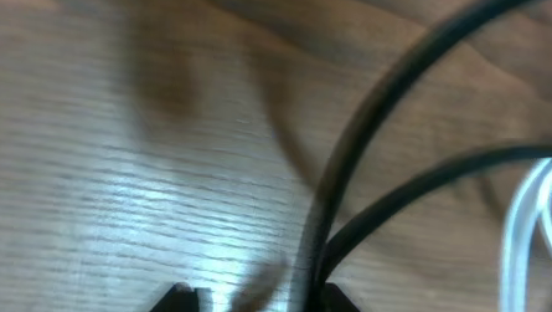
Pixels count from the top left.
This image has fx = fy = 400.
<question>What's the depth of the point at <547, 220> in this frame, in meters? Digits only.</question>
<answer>0.164</answer>
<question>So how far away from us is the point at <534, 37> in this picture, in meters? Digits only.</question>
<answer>0.141</answer>
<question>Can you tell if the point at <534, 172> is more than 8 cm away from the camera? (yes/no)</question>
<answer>Yes</answer>
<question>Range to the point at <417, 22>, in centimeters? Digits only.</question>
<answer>13.3</answer>
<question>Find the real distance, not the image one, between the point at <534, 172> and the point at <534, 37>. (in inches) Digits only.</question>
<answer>2.0</answer>
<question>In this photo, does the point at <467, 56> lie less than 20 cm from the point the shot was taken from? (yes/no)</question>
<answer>Yes</answer>
